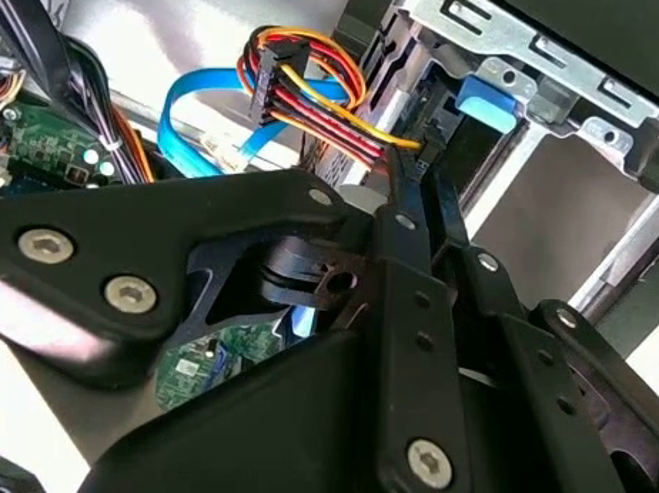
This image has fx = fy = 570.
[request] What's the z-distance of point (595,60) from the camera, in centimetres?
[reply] Point (595,60) sits about 13.2 cm away.
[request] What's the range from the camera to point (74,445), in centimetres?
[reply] Looks like 6.6 cm.
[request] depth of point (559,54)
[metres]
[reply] Estimated at 0.132 m.
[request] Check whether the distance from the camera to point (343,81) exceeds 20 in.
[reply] no
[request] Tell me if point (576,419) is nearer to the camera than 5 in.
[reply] yes
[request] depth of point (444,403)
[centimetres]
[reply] Close to 7.6 cm.
